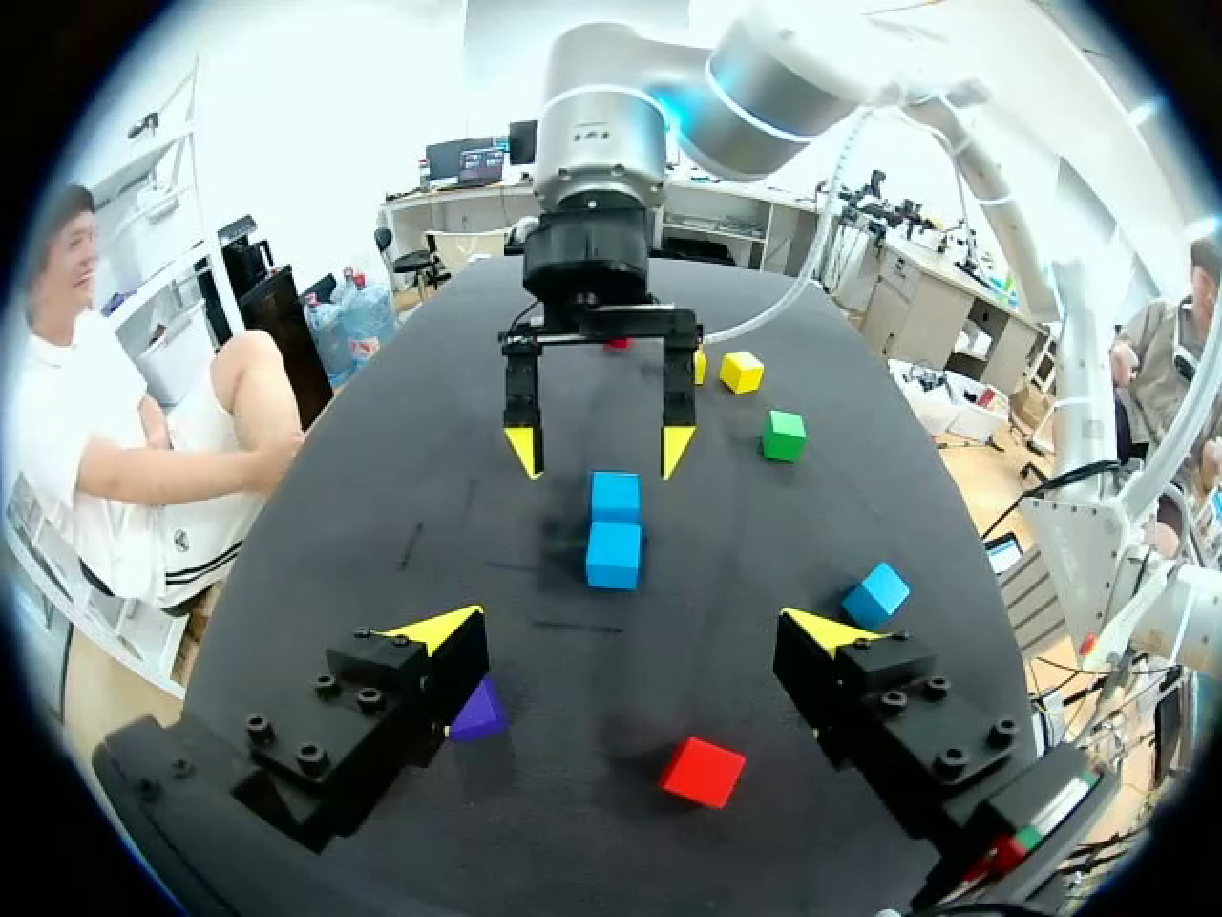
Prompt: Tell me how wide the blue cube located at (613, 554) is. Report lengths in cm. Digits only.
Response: 3.0

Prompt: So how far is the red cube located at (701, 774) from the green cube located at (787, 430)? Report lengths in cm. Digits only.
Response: 26.0

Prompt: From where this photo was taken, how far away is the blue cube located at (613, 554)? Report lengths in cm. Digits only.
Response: 22.9

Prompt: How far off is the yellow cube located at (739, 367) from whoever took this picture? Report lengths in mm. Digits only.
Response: 376

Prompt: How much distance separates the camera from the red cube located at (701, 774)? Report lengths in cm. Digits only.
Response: 14.5

